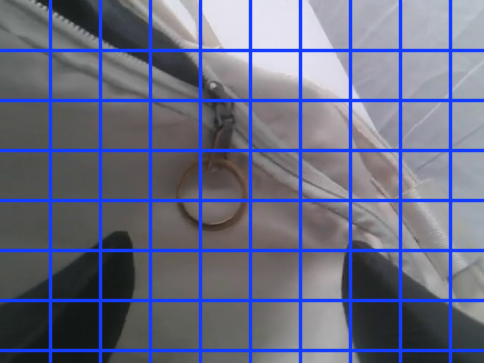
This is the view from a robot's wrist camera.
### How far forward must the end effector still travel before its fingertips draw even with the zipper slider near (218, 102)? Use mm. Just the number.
35

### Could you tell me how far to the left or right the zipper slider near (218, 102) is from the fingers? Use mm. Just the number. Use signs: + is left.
7

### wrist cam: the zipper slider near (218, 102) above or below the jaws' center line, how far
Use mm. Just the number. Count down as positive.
-46

